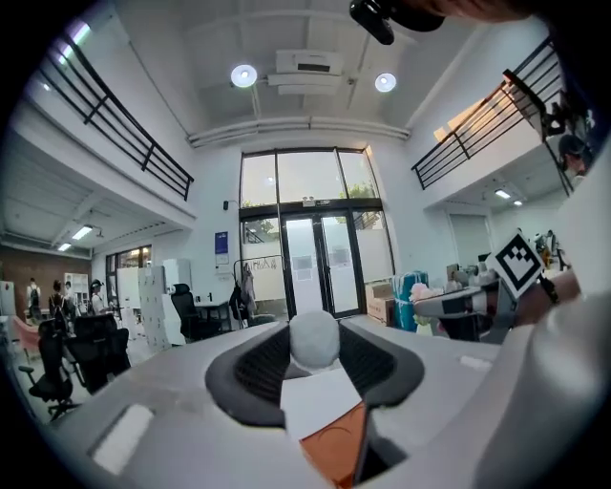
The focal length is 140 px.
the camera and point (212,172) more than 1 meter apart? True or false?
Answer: True
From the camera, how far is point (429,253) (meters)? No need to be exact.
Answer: 2.9 meters
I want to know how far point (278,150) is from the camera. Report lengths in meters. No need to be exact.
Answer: 3.2 meters
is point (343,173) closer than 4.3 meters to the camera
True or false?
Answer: True
